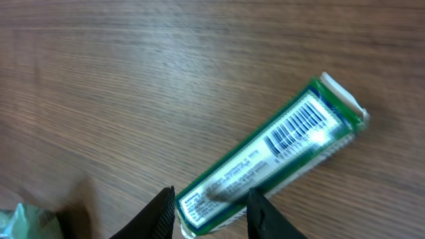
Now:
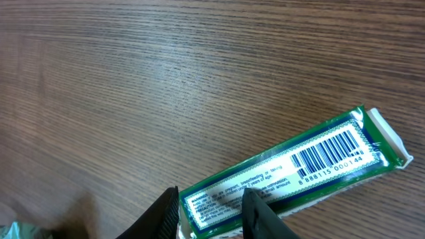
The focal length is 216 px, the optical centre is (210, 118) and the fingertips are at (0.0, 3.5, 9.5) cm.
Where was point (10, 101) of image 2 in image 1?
[10, 94]
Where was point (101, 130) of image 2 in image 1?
[93, 115]
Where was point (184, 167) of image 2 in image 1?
[170, 145]
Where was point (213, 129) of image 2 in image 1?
[193, 106]
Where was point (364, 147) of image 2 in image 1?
[325, 113]
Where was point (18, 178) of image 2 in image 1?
[23, 167]
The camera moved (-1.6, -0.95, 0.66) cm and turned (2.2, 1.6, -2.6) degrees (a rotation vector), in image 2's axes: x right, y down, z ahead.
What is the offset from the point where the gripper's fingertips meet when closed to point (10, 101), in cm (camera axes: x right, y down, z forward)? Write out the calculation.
Match in image 1: (10, 94)
Lens distortion: small
Corrected for the turn = (10, 94) rotated by (-2.2, -1.6, 2.6) degrees = (1, 92)
Shift in x = 1 - 10 = -9 px, too small to triangulate
Depth ≈ 21.9 cm
Right of the camera ≈ -20.5 cm
Down from the camera ≈ -1.7 cm
From the fingertips = (right, down, depth) - fingertips = (-20.5, -1.7, 21.9) - (0.0, 3.5, 9.5) = (-20.5, -5.2, 12.4) cm
Is that point where the fingertips would close? no
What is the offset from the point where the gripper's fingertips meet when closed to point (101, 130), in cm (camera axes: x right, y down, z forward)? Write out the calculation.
Match in image 1: (93, 115)
Lens distortion: small
Corrected for the turn = (93, 115) rotated by (-2.2, -1.6, 2.6) degrees = (85, 118)
Shift in x = 85 - 101 = -16 px
Pixels from centre = 85 - 210 = -125 px
Depth = (focal length × move right - pixels from centre × move ahead) / shift = (216 × (-1.6) - (-125) × 0.66) / (-16) = (-345.6 - (-82.5)) / (-16) = -263.1 / (-16) = 16.4 cm
Right of the camera = (x - centre x) × depth / focal length = (101 - 210) × 16.4 / 216 = -8.3 cm
Down from the camera = (y - centre y) × depth / focal length = (130 - 118) × 16.4 / 216 = 0.9 cm
From the fingertips = (right, down, depth) - fingertips = (-8.3, 0.9, 16.4) - (0.0, 3.5, 9.5) = (-8.3, -2.6, 6.9) cm
Is that point where the fingertips would close? no
